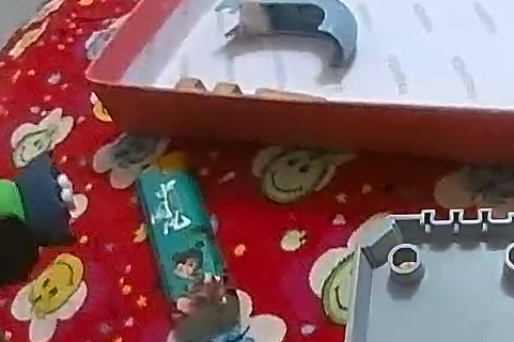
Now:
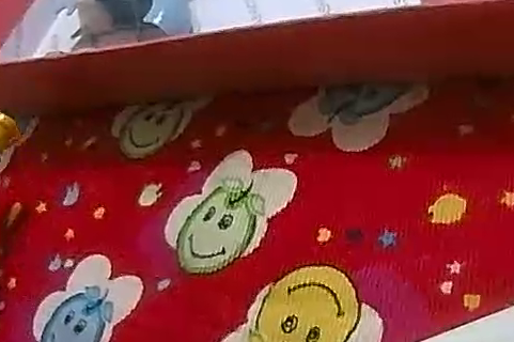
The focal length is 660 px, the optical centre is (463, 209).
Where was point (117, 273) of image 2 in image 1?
[258, 310]
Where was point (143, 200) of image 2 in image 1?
[286, 244]
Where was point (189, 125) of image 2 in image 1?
[333, 178]
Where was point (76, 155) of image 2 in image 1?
[212, 187]
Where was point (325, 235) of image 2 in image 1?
hidden
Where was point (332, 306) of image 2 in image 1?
out of view
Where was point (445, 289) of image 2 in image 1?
out of view
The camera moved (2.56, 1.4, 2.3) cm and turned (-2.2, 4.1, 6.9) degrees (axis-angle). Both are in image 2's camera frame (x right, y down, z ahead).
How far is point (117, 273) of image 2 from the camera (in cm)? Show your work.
Same point in image 1: (258, 310)
Lens distortion: too large to triangulate
Estimated depth ≈ 17.0 cm
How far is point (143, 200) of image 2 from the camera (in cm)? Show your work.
Same point in image 1: (286, 244)
Lens distortion: too large to triangulate
Estimated depth ≈ 18.4 cm
